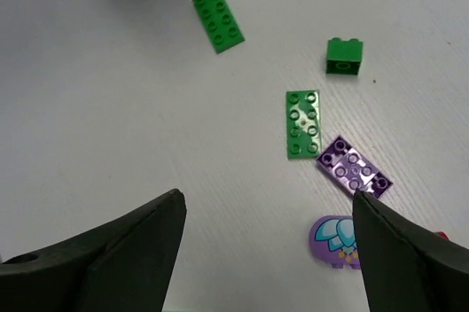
Toward which side of the frame must the purple brick at (342, 162) be moved to get to the green lego at (218, 21)? Say left or right.
=> left
Would the fingertips overshoot the level of the purple brick at (342, 162) were the gripper moved 20 cm forward along its axis?
=> Yes
